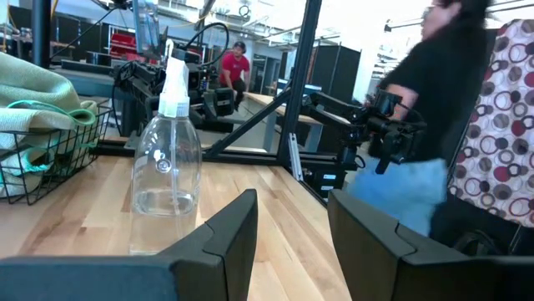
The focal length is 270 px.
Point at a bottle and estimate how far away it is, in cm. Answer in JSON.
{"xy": [165, 174], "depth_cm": 29.3}
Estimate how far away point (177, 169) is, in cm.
29.6
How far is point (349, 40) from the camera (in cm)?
462.6
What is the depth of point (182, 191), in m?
0.307
